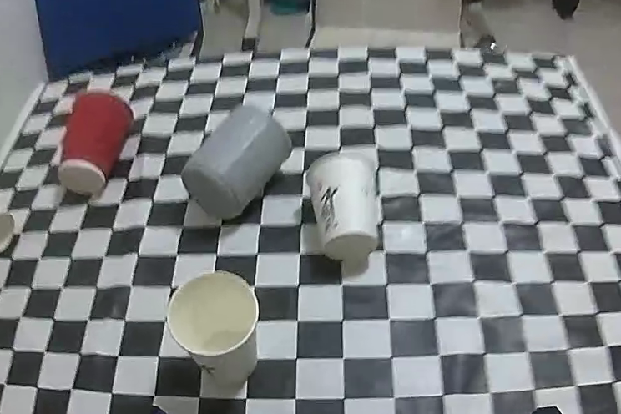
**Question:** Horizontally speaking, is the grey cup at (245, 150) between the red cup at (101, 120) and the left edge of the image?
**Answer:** no

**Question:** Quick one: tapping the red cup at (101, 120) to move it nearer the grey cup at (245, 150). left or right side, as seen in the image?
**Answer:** left

